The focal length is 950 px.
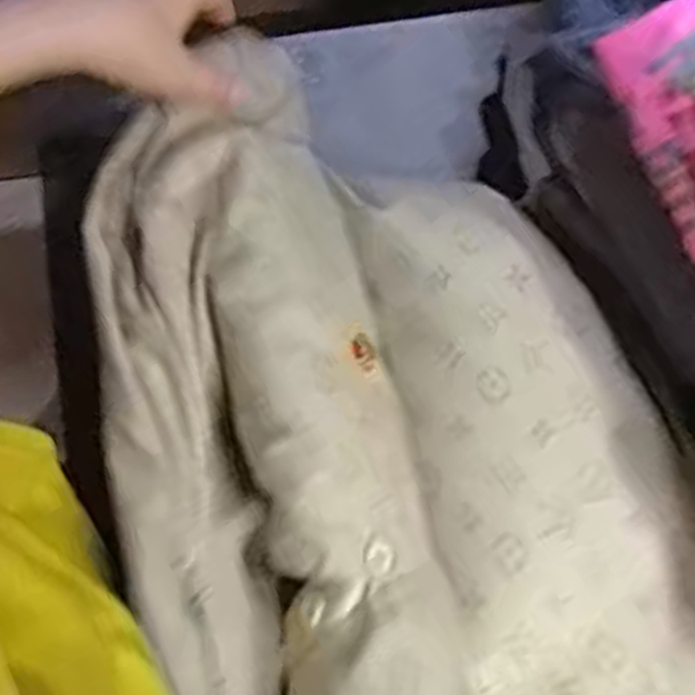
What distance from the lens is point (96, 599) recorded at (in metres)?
0.44

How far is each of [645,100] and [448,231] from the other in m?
0.12

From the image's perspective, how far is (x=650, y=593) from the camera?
542 millimetres

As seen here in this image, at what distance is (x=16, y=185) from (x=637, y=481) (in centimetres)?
104.5

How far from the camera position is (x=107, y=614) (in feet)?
1.43

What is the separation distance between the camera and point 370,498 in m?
0.50

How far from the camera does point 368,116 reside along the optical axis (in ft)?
2.14

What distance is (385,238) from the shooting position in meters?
0.54

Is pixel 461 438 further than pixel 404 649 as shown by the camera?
Yes

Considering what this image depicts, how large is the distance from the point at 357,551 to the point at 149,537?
99mm

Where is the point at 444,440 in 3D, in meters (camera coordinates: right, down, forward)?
(0.047, 0.044, 0.545)

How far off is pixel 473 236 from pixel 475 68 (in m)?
0.16

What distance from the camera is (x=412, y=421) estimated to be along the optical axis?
0.55m

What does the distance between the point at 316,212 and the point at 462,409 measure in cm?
12.8

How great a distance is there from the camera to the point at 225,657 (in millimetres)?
492

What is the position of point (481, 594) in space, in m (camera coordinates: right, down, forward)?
(0.061, 0.117, 0.535)

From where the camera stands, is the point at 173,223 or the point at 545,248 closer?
the point at 173,223

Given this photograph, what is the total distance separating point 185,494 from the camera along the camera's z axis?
1.638 ft

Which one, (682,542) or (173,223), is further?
(682,542)

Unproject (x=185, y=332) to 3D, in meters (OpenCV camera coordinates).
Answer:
(-0.084, -0.009, 0.497)

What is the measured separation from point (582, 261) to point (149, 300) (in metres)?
0.25
